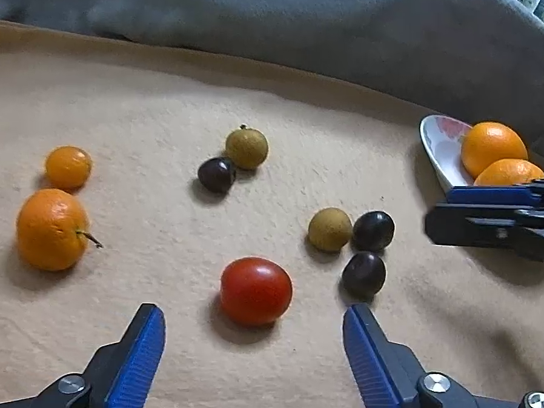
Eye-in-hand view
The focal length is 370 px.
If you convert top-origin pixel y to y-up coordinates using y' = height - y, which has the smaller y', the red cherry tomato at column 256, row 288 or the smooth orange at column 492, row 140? The red cherry tomato
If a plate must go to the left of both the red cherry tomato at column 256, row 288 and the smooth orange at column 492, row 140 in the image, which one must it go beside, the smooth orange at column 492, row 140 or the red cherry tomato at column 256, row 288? The red cherry tomato
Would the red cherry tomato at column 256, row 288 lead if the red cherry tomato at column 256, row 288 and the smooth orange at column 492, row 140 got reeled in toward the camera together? Yes
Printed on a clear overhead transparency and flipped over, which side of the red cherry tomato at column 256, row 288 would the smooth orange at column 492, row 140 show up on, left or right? Left
